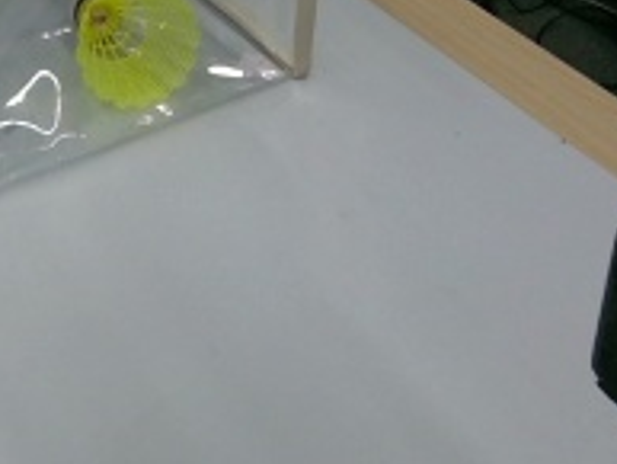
Seen from the camera, of point (538, 49) and the yellow shuttlecock at (139, 43) the further one is point (538, 49).
Point (366, 264) is at a depth of thirty-one centimetres.
The image puts point (276, 411) at a depth of twenty-six centimetres.
The camera is separated from point (481, 68) by forty-six centimetres.
